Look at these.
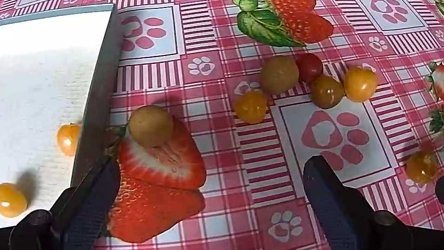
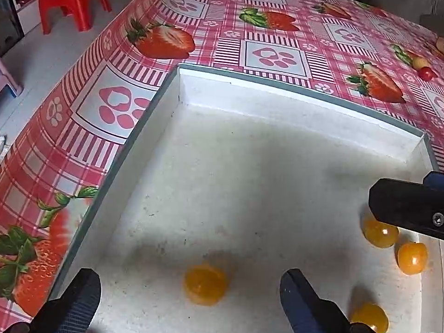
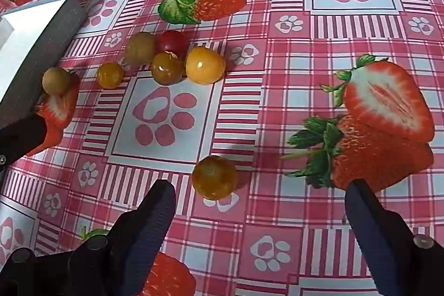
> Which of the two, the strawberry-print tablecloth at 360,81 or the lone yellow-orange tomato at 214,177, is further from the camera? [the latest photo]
That's the strawberry-print tablecloth.
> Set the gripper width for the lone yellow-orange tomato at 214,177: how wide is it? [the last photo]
Somewhere near 22 millimeters.
